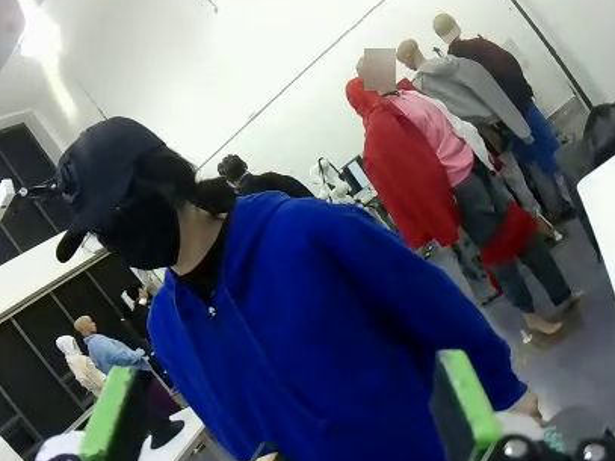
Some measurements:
Q: Which of these two is further from the camera: the spot at (576, 395), the spot at (174, 76)?
Options: the spot at (576, 395) | the spot at (174, 76)
A: the spot at (174, 76)
Q: Is the spot at (581, 147) at a shallower depth than the spot at (467, 64)?
Options: No | Yes
A: Yes
Q: How far is the spot at (369, 446) from where the picture was taken?
Options: 71 cm | 42 cm
A: 71 cm
Q: Say how far the spot at (581, 147) is from the spot at (174, 76).
Options: 1151 cm | 398 cm | 234 cm | 677 cm
A: 398 cm
Q: Could you work out the distance between the spot at (576, 395) and the spot at (579, 38)?
Options: 234 cm | 489 cm
A: 234 cm
Q: I'd like to know the distance between the spot at (543, 201) and the spot at (369, 446).
Options: 598 cm | 297 cm
A: 297 cm
Q: Depth of the spot at (543, 201) from the viewer?
Options: 184 cm | 104 cm | 59 cm | 326 cm
A: 326 cm
